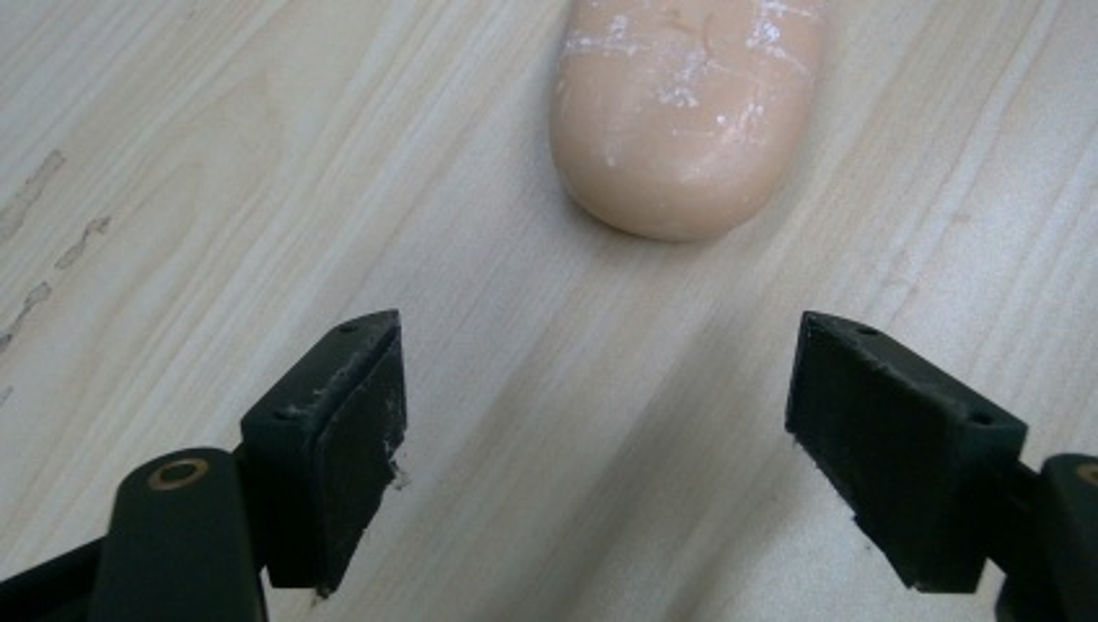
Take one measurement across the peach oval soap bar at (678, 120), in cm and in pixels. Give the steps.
Physical size ≈ 5.5 cm
Endpoints: (550, 120), (806, 120)
Apparent size = 806 - 550 = 256 px
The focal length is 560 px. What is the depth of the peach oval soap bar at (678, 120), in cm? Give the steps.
Distance from the camera = focal length × physical size / apparent size = 560 × 5.5 / 256 = 12.0 cm
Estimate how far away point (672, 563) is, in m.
0.123
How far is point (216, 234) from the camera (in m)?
0.150
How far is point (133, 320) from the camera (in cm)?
14.8
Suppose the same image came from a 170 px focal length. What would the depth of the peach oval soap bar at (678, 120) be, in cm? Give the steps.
Distance from the camera = focal length × physical size / apparent size = 170 × 5.5 / 256 = 3.7 cm
